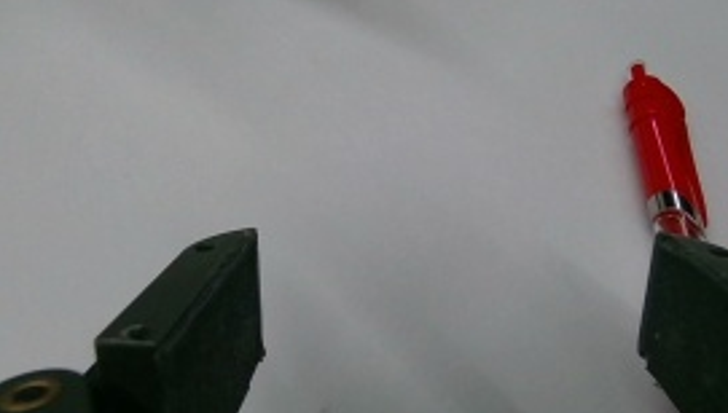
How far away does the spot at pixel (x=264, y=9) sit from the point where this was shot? 210 mm
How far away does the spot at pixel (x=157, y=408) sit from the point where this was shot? 67 mm
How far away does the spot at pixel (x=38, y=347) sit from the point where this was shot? 139 mm
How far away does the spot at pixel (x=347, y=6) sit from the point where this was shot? 209 mm
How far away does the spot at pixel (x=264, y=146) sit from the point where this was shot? 172 mm
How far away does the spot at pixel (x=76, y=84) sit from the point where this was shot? 191 mm
